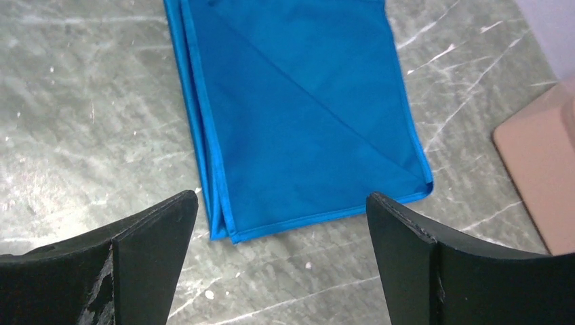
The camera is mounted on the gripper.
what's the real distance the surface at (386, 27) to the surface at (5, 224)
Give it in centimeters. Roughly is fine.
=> 42 cm
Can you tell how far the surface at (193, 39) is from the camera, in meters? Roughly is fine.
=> 0.27 m
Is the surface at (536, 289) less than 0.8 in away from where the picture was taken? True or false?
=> false
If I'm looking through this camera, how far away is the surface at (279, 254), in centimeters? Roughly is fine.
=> 28 cm
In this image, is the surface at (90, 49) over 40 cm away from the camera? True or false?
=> false
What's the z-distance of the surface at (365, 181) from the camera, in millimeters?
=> 311 mm
